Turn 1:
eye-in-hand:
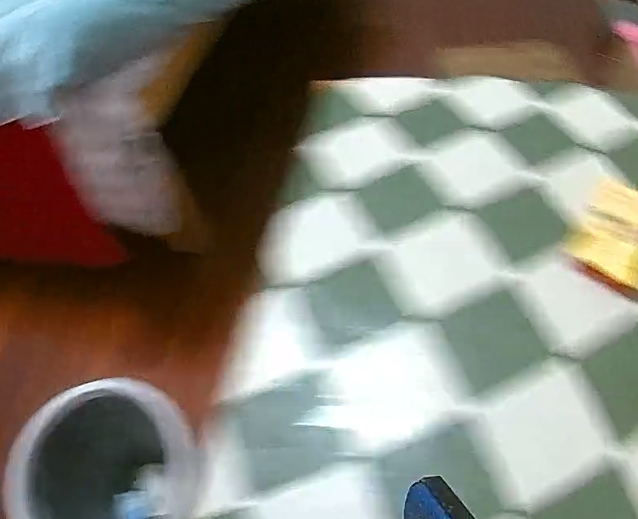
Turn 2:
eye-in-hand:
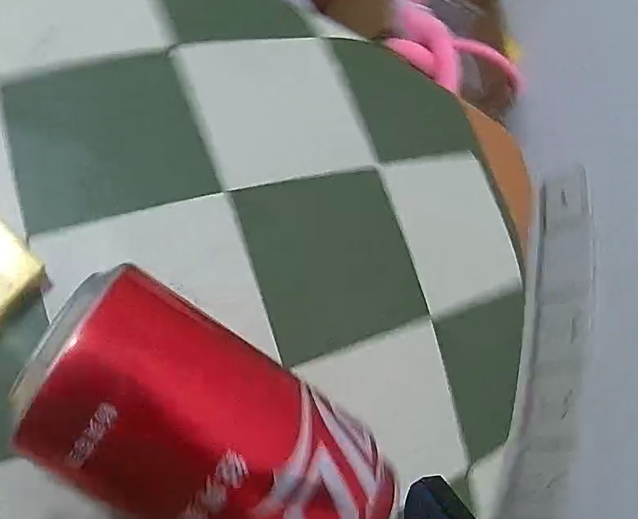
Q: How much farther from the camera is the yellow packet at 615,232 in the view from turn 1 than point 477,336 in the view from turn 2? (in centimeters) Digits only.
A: 8.9
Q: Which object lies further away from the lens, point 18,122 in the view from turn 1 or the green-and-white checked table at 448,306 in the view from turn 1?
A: point 18,122 in the view from turn 1
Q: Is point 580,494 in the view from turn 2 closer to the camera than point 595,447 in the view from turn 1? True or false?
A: false
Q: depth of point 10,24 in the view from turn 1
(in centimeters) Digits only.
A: 57.7
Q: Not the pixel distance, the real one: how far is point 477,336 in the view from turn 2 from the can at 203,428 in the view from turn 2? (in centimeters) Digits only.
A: 17.4
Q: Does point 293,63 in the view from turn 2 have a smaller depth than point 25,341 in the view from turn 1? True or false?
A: true
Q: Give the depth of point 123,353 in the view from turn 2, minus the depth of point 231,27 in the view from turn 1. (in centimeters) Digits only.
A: -156.9
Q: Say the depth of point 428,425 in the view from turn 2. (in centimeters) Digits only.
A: 22.9
